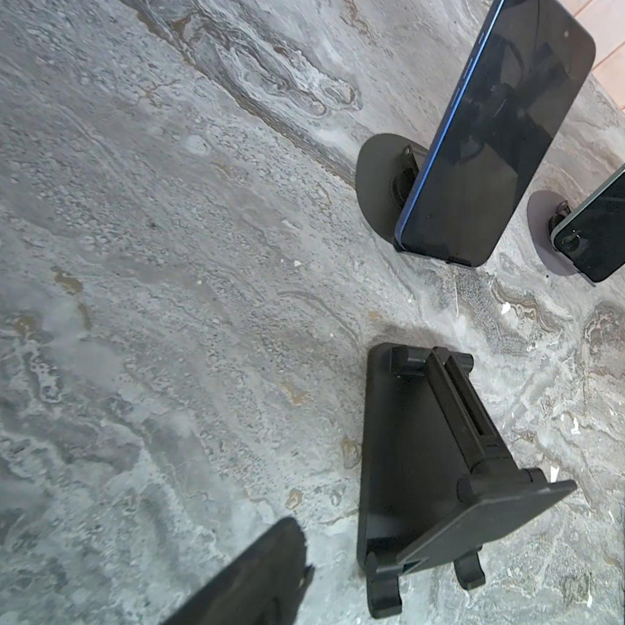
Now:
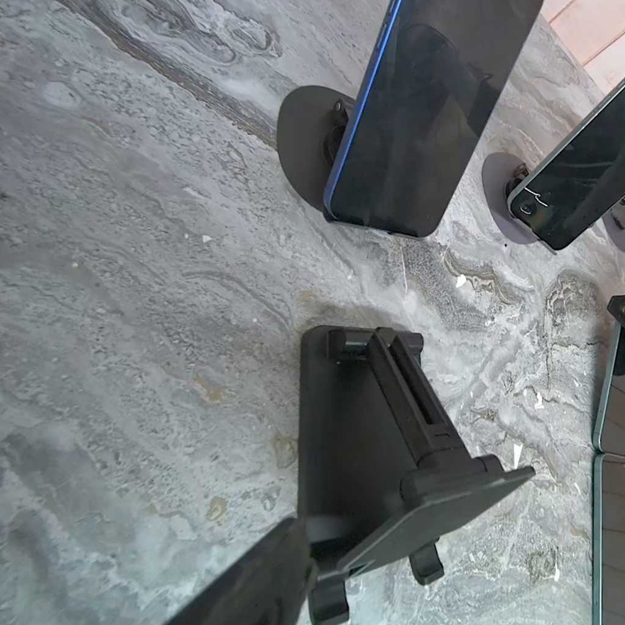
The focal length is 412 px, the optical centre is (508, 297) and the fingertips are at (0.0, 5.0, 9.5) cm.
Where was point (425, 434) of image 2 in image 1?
[477, 443]
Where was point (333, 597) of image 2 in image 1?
[388, 590]
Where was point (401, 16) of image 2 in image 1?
[473, 80]
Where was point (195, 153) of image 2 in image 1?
[292, 191]
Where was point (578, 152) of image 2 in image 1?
[620, 191]
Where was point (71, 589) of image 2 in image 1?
[182, 555]
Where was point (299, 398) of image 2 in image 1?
[364, 407]
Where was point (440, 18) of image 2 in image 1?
[504, 80]
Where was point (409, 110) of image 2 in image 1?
[472, 155]
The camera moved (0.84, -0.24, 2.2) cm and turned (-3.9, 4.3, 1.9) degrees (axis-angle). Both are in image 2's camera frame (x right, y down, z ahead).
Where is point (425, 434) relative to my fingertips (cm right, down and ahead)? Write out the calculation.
Match in image 1: (477, 443)
Lens distortion: small
With the camera's turn undone = (477, 443) rotated by (3.9, -4.3, -1.9) degrees = (451, 415)
Shift in x = 451 - 425 = 26 px
Pixels from centre = 451 - 508 = -57 px
Depth = (focal length * move right - pixels from centre * move ahead) / shift = (412 * 0.84 - (-57) * 2.2) / 26 = (346.08 - (-125.4)) / 26 = 471.48 / 26 = 18.1 cm
Right of the camera ≈ -3.6 cm
Down from the camera ≈ 5.6 cm
Offset = (right, down, depth) - fingertips = (-3.6, 5.6, 18.1) - (0.0, 5.0, 9.5) = (-3.6, 0.6, 8.6) cm
Between the fingers? no
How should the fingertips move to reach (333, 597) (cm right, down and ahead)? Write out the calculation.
Match in image 1: (388, 590)
Lens distortion: small
With the camera's turn undone = (388, 590) rotated by (3.9, -4.3, -1.9) degrees = (369, 560)
Shift in y = 560 - 597 = -37 px
Pixels from centre = 560 - 297 = 263 px
Depth = (focal length * move down - pixels from centre * move ahead) / shift = (412 * (-0.24) - 263 * 2.2) / (-37) = (-98.88 - 578.6) / (-37) = -677.48 / (-37) = 18.3 cm
Right of the camera ≈ -7.8 cm
Down from the camera ≈ 12.4 cm
Offset = (right, down, depth) - fingertips = (-7.8, 12.4, 18.3) - (0.0, 5.0, 9.5) = (-7.8, 7.4, 8.8) cm
Between the fingers? no
